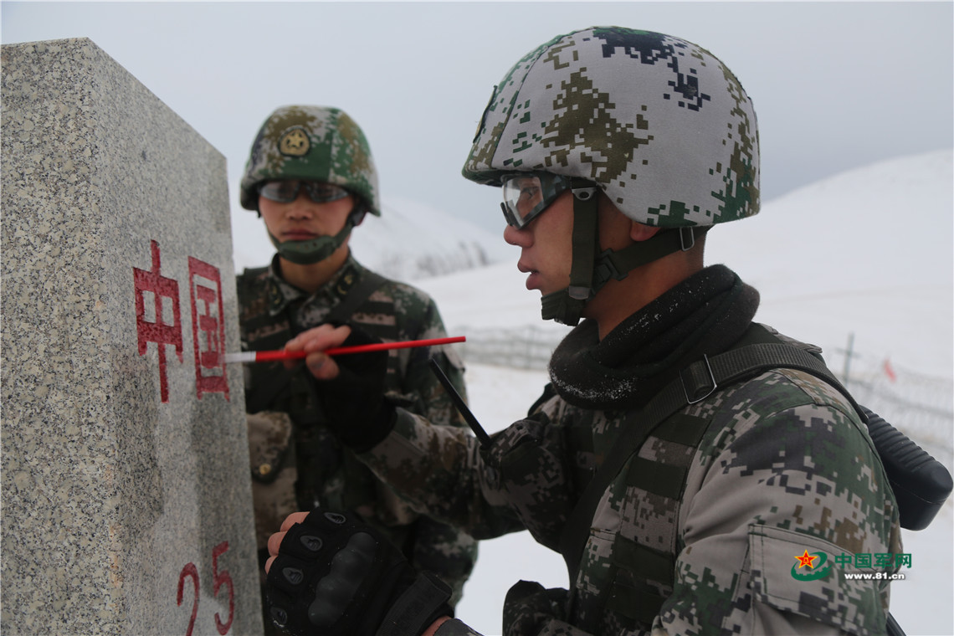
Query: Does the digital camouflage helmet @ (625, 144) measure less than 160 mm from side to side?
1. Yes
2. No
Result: 2. No
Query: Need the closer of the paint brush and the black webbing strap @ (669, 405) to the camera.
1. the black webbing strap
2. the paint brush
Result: 1. the black webbing strap
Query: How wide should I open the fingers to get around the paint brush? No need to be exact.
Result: 8 mm.
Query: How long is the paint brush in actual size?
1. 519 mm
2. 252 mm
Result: 2. 252 mm
